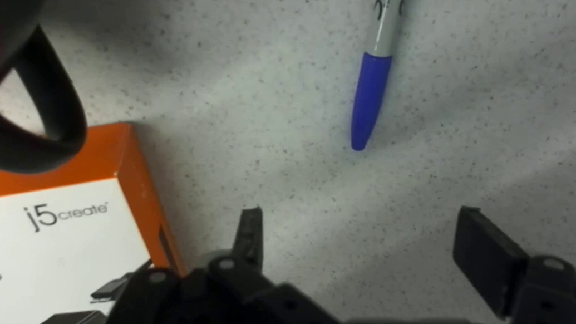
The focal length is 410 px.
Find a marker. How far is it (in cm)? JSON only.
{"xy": [388, 9], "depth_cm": 17.6}
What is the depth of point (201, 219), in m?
0.234
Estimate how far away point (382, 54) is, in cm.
18.6
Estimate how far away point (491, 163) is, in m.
0.242
